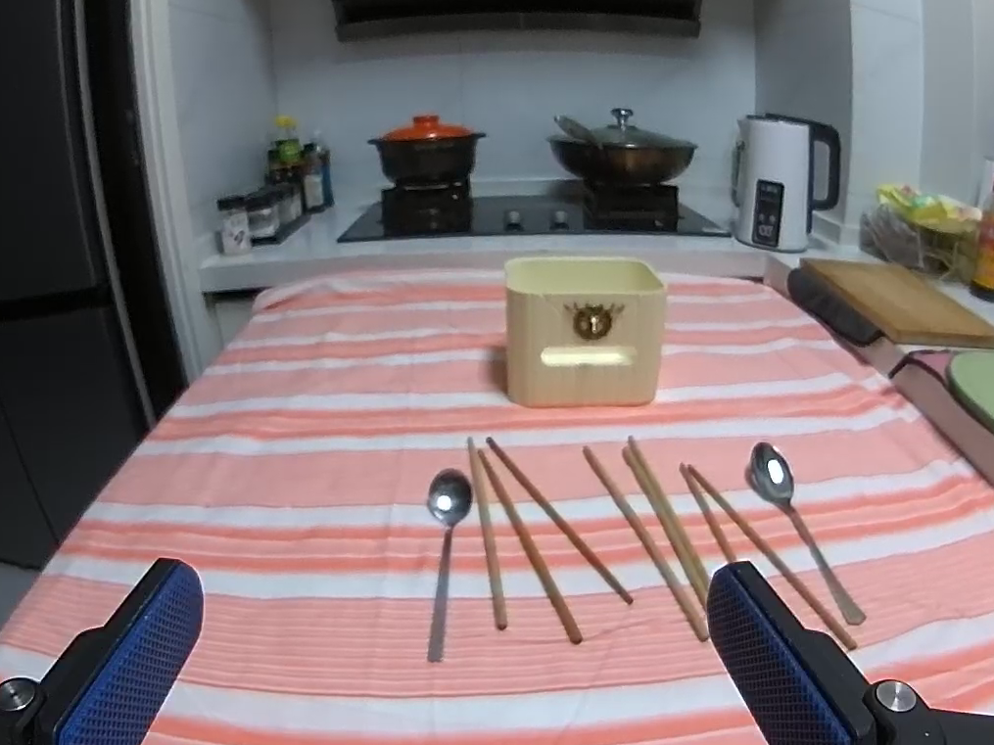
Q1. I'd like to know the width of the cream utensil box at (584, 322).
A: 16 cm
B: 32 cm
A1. A

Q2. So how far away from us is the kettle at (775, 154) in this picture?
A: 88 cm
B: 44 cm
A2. A

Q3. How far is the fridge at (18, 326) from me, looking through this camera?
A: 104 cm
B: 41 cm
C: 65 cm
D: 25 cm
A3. A

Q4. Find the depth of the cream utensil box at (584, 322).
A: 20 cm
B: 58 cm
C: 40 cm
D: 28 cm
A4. B

